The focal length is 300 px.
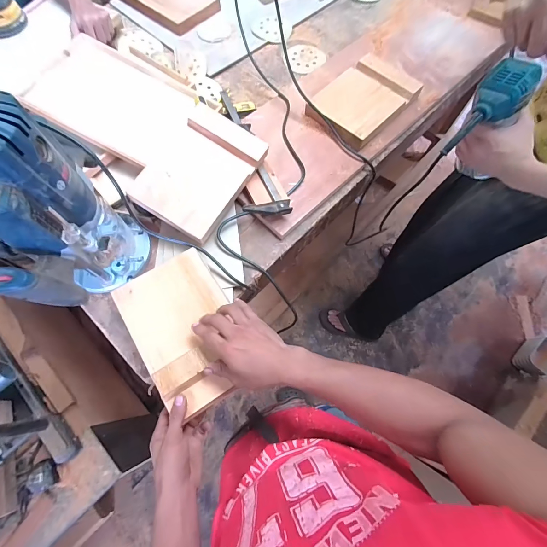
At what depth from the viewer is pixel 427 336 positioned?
1.415 meters

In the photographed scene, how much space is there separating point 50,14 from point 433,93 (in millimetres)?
1080

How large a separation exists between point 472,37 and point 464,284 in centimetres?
103.9

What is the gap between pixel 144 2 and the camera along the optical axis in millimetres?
863

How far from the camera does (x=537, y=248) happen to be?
5.090 ft

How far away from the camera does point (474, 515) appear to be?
0.681 ft

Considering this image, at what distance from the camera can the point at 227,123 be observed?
65.4cm

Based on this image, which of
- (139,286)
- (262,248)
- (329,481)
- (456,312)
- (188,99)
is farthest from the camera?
(456,312)

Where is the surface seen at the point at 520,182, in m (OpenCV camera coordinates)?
(0.455, -0.167, 0.552)

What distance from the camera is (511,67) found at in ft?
1.513

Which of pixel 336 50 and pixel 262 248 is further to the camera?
pixel 336 50

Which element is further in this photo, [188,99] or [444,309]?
[444,309]

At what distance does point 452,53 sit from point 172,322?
103.5 centimetres

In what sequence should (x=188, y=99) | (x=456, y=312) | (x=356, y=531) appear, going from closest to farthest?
(x=356, y=531) → (x=188, y=99) → (x=456, y=312)

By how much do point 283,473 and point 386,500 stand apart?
17.2 centimetres

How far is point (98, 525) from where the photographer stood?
3.643 ft

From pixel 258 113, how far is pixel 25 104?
1.685ft

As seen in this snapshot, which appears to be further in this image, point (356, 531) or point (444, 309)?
point (444, 309)

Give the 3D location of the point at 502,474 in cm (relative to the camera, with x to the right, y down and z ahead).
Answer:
(20.0, 17.6, 26.2)

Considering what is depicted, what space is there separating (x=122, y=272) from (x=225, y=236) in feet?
0.691

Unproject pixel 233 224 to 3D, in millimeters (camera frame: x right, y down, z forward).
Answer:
(-85, -106, 639)

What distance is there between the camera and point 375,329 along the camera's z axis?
4.624 feet

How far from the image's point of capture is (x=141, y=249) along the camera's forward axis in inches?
24.43
